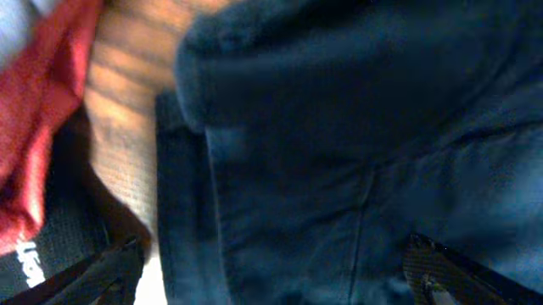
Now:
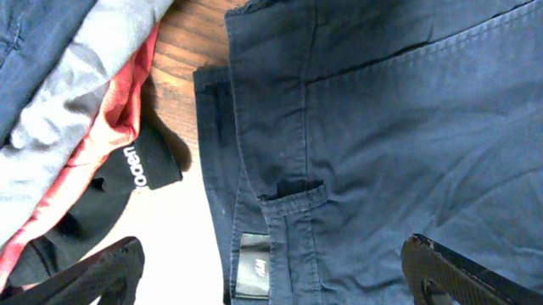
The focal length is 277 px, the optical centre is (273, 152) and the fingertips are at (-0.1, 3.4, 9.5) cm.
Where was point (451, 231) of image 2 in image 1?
out of view
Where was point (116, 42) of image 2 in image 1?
out of view
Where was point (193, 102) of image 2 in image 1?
[154, 153]
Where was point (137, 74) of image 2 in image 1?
[49, 103]
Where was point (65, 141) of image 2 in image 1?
out of view
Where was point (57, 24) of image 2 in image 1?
out of view
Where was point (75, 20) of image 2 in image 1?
out of view
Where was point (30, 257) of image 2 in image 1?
out of view
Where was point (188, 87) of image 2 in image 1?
[147, 128]
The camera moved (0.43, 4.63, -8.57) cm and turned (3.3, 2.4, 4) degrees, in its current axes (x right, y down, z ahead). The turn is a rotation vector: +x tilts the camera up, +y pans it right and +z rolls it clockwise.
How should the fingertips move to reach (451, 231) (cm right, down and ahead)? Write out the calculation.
Match in image 1: out of view, so can't triangulate
Depth by eye ≈ 21.8 cm
Right of the camera ≈ 14.2 cm
Down from the camera ≈ 6.3 cm
Offset = (right, down, depth) - fingertips = (14.2, 6.3, 21.8) - (-0.1, 3.4, 9.5) = (14.3, 2.9, 12.3) cm
Between the fingers? no
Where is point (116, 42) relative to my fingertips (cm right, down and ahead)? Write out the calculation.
Match in image 1: out of view, so can't triangulate
Depth by eye ≈ 14.4 cm
Right of the camera ≈ -8.3 cm
Down from the camera ≈ -5.8 cm
Offset = (right, down, depth) - fingertips = (-8.3, -5.8, 14.4) - (-0.1, 3.4, 9.5) = (-8.2, -9.2, 4.9) cm
Between the fingers? no
